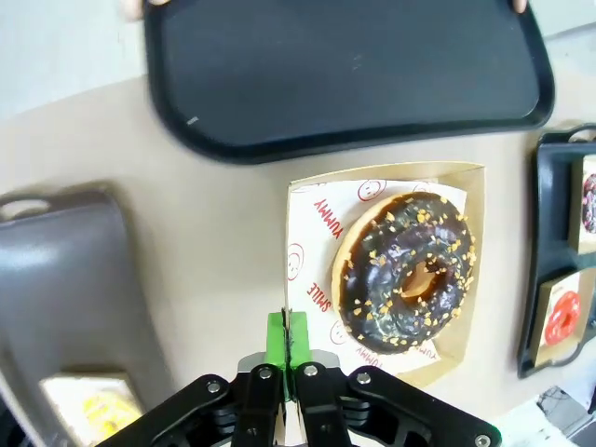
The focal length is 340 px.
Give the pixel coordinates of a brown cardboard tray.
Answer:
[471, 308]

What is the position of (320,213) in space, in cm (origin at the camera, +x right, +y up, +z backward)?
(1.0, 0.6, -15.2)

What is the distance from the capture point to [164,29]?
11.23 inches

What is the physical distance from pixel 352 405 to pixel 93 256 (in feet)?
1.075

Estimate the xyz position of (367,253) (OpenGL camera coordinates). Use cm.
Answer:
(3.1, -1.2, -14.9)

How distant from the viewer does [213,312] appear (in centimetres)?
35.2

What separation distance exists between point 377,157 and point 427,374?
22.3 cm

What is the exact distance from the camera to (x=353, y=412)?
0.094 metres

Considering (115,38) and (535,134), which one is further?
(535,134)

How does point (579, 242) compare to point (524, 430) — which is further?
point (524, 430)

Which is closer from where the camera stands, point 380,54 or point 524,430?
point 380,54

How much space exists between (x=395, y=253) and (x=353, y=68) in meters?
0.246

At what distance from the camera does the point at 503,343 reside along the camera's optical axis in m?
0.424

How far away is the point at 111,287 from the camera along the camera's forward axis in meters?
0.327

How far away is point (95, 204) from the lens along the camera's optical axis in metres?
0.308

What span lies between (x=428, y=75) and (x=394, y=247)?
27.6 cm

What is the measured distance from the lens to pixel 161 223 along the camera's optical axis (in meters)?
0.325

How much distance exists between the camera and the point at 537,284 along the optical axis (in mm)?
404
